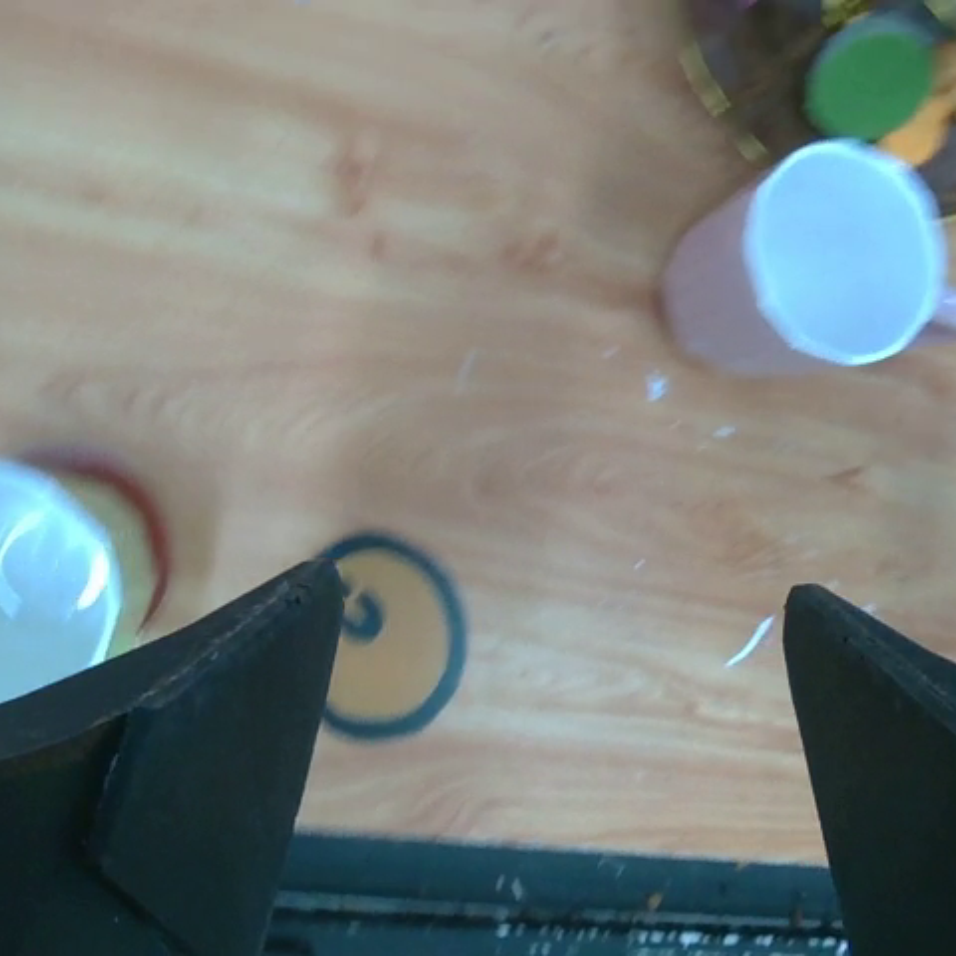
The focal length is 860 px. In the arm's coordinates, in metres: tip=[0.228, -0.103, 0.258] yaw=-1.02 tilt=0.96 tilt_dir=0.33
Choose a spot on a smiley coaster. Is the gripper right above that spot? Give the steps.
Smiley coaster: at (399, 662)
Where the gripper would land: (404, 554)
Gap right in the picture ≈ -0.002 m
Gap up in the picture ≈ -0.048 m
Picture right, in the arm's axes = (cos(yaw), sin(yaw)) = (cos(-1.02), sin(-1.02)) = (0.523, -0.852)
Picture up, in the arm's axes = (-sin(yaw), cos(yaw)) = (0.852, 0.523)
Move = gap right · picture right + gap up · picture up = -0.002 · (0.523, -0.852) + (-0.048) · (0.852, 0.523) = (-0.042, -0.023) m
Target = tip + move = (0.228, -0.103) + (-0.042, -0.023) = (0.186, -0.126) m
Length of the move = √((-0.042)² + (-0.023)²) = 0.048 m
Lined up (within 0.02 m)? 0.048 ≥ 0.02, so no
